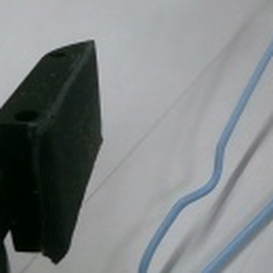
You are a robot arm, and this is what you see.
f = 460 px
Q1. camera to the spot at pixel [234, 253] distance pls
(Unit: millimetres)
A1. around 247 millimetres

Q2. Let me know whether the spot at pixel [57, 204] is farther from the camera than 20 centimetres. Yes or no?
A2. no

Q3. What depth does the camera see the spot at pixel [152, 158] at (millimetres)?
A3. around 281 millimetres

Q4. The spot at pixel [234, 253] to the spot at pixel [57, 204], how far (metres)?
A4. around 0.181 metres

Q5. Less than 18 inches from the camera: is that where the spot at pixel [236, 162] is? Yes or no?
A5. yes

